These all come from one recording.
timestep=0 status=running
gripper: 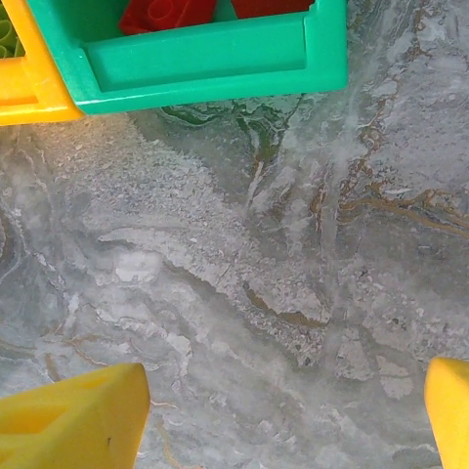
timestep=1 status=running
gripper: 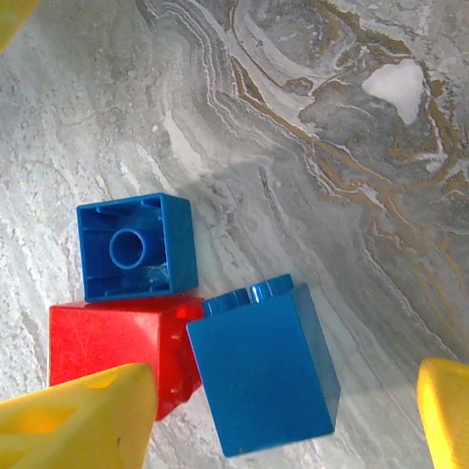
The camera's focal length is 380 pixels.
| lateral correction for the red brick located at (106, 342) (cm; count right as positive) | -5.3 |
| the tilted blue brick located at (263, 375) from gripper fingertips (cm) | 1.1 |
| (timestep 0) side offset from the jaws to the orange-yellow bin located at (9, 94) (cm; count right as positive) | -12.7 |
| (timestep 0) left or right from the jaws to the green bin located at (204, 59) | left |
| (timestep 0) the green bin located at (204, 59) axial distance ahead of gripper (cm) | 9.9 |
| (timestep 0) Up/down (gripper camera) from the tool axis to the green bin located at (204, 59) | up |
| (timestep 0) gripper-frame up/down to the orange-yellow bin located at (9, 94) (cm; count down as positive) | -5.6 |
